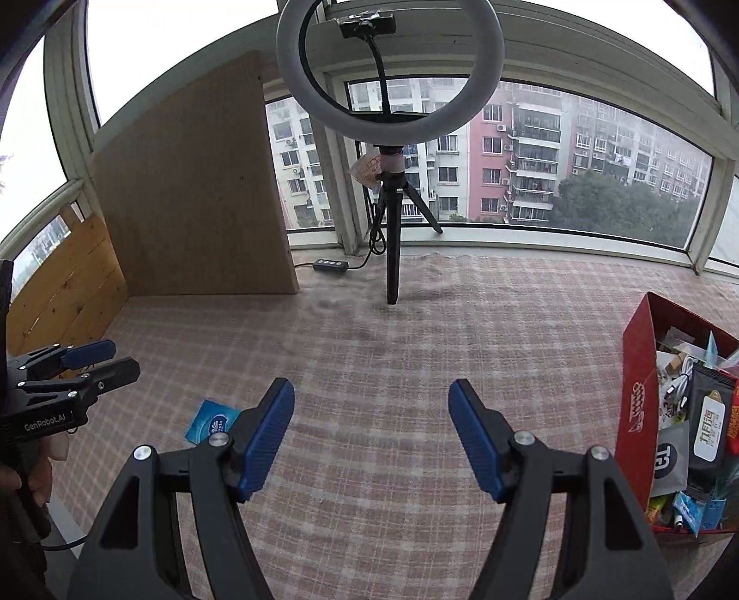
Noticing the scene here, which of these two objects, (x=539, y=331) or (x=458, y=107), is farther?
(x=539, y=331)

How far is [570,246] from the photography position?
1.455ft

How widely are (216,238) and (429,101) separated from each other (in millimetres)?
425

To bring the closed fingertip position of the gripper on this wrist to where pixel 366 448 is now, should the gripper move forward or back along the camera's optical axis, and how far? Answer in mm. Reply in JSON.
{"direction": "forward", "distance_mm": 143}

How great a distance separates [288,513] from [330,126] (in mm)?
438

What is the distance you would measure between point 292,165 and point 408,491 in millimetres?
540

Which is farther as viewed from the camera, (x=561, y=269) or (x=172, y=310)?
(x=172, y=310)

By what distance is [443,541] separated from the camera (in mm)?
189

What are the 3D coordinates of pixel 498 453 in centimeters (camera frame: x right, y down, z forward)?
(3.7, 4.2, 6.8)

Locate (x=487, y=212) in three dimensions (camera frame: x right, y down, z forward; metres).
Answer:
(0.224, -0.183, 0.489)

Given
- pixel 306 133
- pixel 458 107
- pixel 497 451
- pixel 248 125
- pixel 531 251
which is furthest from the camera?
pixel 531 251

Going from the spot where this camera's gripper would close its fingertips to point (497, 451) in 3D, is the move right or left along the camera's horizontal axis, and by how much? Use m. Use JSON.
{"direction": "right", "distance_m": 0.036}

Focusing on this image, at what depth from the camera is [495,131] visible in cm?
37.7

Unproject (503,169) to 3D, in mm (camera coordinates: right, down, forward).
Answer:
(236, -247, 424)

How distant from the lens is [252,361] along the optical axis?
377mm

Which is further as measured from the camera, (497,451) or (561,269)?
(561,269)

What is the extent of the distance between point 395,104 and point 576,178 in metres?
0.358

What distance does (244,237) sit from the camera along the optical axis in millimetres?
424

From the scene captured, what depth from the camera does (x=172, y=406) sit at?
0.331m

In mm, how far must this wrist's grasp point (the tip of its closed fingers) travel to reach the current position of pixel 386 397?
197

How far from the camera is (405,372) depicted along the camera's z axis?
13.15 inches

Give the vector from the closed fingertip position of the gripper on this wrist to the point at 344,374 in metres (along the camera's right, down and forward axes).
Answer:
(-0.033, 0.046, 0.214)

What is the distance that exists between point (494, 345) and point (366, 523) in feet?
0.850

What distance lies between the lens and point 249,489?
2.46 inches

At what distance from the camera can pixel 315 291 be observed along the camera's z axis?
0.465 meters

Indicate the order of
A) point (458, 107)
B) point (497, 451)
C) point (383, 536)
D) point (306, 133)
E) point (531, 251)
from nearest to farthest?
point (497, 451) < point (383, 536) < point (458, 107) < point (306, 133) < point (531, 251)

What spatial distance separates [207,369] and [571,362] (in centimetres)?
51.4
